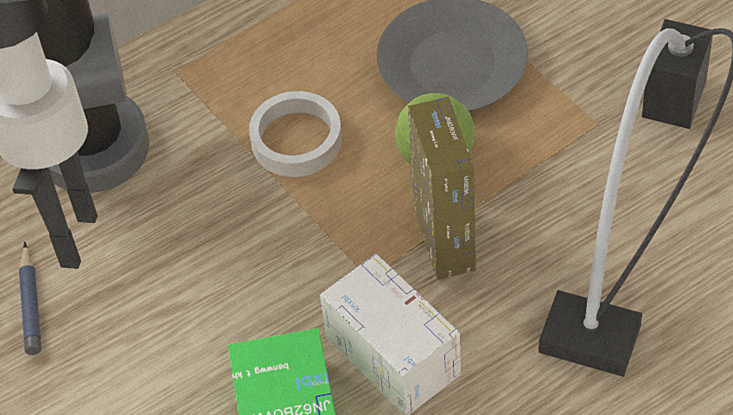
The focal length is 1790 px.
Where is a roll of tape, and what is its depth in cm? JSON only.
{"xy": [289, 106], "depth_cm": 190.3}
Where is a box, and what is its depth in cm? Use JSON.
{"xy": [391, 334], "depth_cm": 165.4}
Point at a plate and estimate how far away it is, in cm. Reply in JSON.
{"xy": [453, 52], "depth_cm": 194.3}
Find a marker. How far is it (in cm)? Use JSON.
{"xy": [29, 304], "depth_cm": 177.1}
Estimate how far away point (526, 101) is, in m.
1.902
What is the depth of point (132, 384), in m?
1.729
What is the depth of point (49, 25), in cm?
170.8
